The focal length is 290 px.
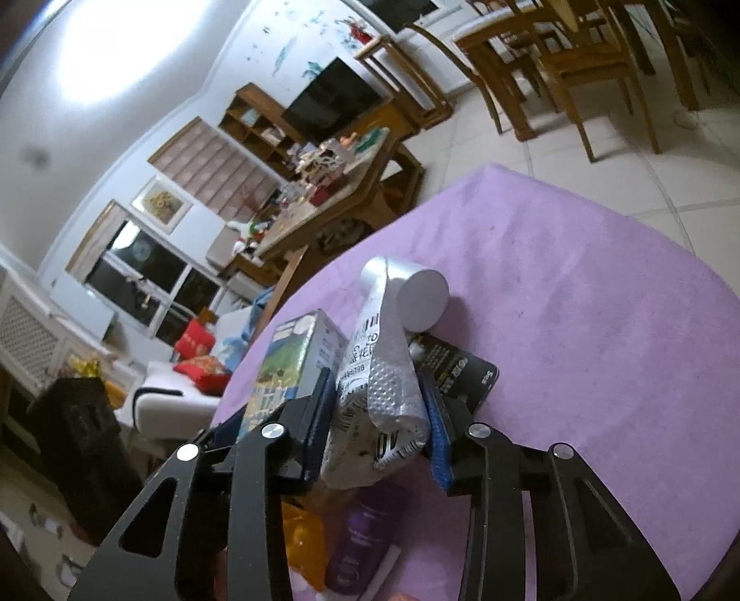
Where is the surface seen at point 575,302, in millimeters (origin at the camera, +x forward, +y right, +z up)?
(140, 123, 5)

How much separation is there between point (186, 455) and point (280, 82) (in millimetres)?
4448

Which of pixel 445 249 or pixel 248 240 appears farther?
pixel 248 240

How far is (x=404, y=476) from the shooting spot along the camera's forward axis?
161 millimetres

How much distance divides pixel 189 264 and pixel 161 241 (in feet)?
1.70

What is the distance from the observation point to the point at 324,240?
2.20 m

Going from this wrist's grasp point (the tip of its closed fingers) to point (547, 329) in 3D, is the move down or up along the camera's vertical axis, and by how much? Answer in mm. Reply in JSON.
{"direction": "up", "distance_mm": 25}

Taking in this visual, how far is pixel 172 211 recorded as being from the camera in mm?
2998

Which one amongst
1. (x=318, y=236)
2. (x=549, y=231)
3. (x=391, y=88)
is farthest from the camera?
(x=391, y=88)

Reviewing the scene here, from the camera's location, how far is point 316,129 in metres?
3.20

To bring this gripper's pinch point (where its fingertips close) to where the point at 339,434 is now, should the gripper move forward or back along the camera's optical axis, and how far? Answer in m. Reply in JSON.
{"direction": "back", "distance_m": 0.028}

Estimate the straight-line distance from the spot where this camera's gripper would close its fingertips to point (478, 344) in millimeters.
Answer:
87

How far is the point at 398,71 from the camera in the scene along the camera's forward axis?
2.33 metres

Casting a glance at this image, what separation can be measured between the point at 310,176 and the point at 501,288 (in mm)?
2293

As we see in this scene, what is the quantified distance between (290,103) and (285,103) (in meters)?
0.09

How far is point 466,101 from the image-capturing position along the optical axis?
238.3 centimetres

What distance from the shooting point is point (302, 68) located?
8.738 feet

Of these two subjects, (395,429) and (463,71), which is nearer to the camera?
(395,429)

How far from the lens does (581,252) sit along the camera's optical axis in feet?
0.49

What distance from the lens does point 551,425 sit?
11.9cm

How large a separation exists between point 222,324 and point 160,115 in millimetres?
3405

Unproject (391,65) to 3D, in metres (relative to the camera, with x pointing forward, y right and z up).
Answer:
(2.283, 0.237, 2.683)

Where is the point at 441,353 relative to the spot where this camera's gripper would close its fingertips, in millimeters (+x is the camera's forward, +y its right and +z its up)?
(66, 49, 6)

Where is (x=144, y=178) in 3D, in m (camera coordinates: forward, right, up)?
(2.682, -3.066, 1.804)

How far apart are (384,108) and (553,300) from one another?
325.0 cm

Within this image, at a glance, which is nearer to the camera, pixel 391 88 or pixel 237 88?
pixel 391 88

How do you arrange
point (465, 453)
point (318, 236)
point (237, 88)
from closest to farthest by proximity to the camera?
point (465, 453) < point (318, 236) < point (237, 88)
